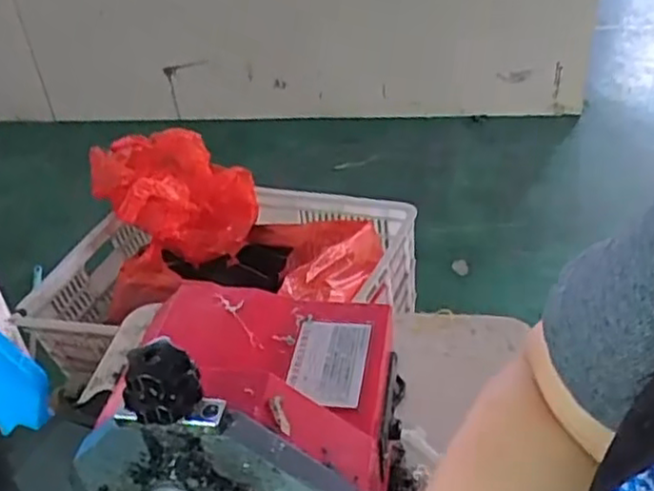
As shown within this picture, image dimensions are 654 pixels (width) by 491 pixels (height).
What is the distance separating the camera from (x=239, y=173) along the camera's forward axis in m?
1.25

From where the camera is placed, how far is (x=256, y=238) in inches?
51.39

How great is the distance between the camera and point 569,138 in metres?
2.49

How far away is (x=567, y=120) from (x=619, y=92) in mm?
232

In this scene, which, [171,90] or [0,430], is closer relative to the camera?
[0,430]

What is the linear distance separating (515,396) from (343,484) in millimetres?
153

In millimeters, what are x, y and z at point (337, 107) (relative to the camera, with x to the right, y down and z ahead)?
(43, -571, 2831)

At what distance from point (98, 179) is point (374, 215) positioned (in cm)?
52.3

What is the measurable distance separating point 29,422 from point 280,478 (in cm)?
28.9

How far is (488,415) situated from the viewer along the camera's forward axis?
366 millimetres

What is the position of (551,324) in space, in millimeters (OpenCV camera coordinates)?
(111, 39, 339)

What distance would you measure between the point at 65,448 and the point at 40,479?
0.03m

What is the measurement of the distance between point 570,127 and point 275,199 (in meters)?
1.67

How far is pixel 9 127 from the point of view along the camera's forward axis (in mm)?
2542

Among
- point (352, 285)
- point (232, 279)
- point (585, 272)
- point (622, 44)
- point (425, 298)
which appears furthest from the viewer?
point (622, 44)

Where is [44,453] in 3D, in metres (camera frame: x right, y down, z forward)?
(-0.255, 0.187, 0.626)

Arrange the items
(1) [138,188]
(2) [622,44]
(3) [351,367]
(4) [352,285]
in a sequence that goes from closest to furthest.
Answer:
(3) [351,367], (4) [352,285], (1) [138,188], (2) [622,44]

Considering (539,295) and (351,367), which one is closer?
(351,367)

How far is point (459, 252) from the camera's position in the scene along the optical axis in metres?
2.09

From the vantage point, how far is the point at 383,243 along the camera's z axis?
129.1cm

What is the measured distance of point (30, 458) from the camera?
622 mm

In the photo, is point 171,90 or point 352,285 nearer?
point 352,285

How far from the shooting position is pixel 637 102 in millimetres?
2400
